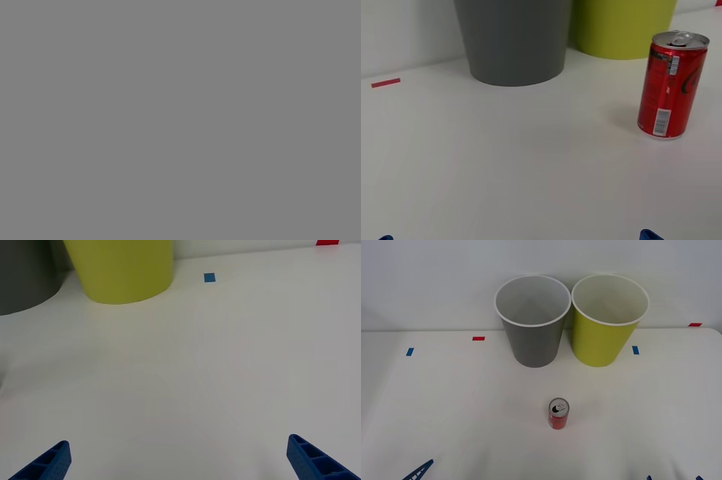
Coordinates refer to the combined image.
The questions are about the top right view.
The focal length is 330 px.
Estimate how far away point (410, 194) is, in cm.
30.5
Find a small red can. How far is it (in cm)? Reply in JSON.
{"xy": [672, 83], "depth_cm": 31.8}
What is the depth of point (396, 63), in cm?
57.1
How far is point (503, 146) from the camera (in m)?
0.364
